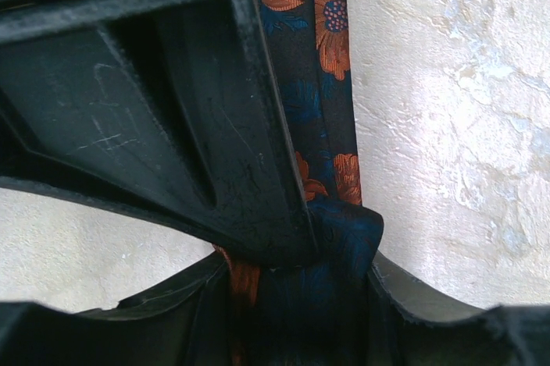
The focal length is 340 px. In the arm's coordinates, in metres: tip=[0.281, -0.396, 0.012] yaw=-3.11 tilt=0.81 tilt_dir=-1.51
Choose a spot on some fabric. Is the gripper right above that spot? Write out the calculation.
Fabric: at (297, 307)
Where the gripper would land: (302, 235)
Gap right in the picture ~ 0.002 m
Gap up in the picture ~ -0.014 m
Picture right, in the arm's axes = (cos(yaw), sin(yaw)) = (cos(-3.11), sin(-3.11)) = (-1.000, -0.032)
Picture up, in the arm's axes = (-sin(yaw), cos(yaw)) = (0.032, -1.000)
Move = gap right * picture right + gap up * picture up = 0.002 * (-1.000, -0.032) + (-0.014) * (0.032, -1.000) = (-0.002, 0.014) m
New position = tip + move = (0.281, -0.396) + (-0.002, 0.014) = (0.279, -0.382) m
Distance to move = sqrt((-0.002)**2 + 0.014**2) = 0.014 m
Lined up (within 0.02 m)? 0.014 < 0.02, so yes
